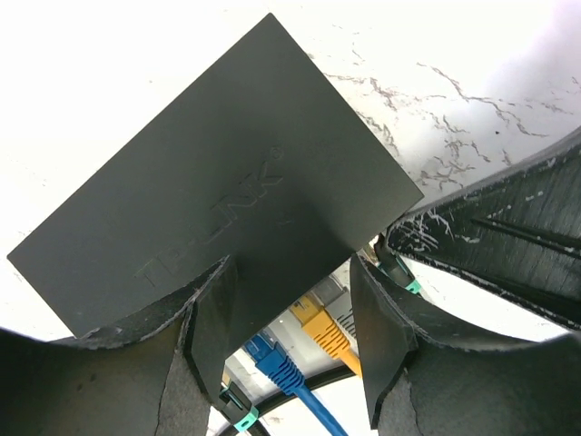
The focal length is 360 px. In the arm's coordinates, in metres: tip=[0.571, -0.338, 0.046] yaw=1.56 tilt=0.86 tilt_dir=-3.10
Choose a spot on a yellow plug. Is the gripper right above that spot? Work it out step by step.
Yellow plug: pixel (318, 322)
Spot straight below the gripper: (291, 263)
Gap right in the picture ≈ 0.010 m
Gap up in the picture ≈ -0.028 m
Picture right, in the arm's axes = (cos(yaw), sin(yaw)) = (cos(1.56), sin(1.56)) = (0.011, 1.000)
Picture up, in the arm's axes = (-sin(yaw), cos(yaw)) = (-1.000, 0.011)
Move = gap right × picture right + gap up × picture up = 0.010 × (0.011, 1.000) + (-0.028) × (-1.000, 0.011) = (0.028, 0.010) m
Target = tip + move = (0.571, -0.338) + (0.028, 0.010) = (0.599, -0.328) m
Distance to move = √(0.028² + 0.010²) = 0.030 m
Lined up (within 0.02 m)? 0.030 ≥ 0.02, so no
